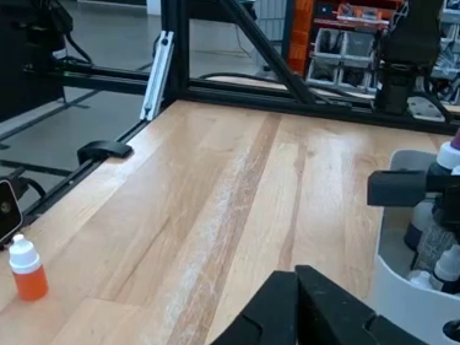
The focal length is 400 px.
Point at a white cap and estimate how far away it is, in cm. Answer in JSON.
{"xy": [23, 257], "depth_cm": 25.8}
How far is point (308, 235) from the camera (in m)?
0.372
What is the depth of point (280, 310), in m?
0.077
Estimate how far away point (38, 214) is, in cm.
36.7
